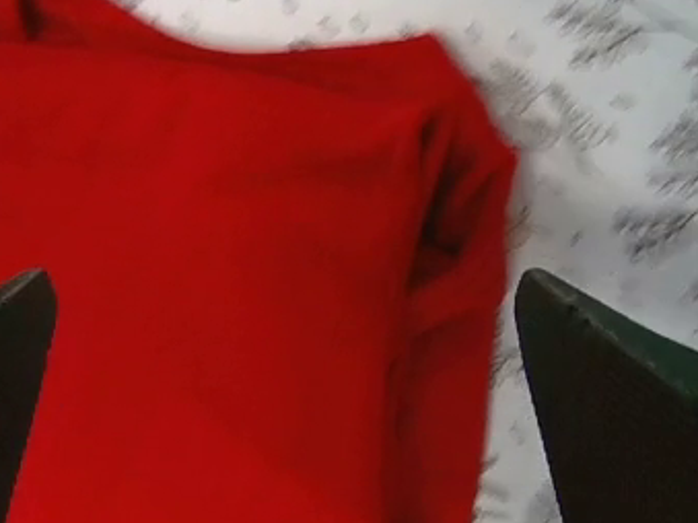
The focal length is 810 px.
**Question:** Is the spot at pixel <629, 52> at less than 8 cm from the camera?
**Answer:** No.

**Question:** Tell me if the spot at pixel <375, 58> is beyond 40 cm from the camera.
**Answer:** No.

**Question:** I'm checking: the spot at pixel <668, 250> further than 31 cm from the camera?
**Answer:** No.

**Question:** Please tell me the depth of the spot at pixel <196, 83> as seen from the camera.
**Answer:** The depth is 23.1 cm.

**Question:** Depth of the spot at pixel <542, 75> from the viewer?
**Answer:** 20.5 cm.

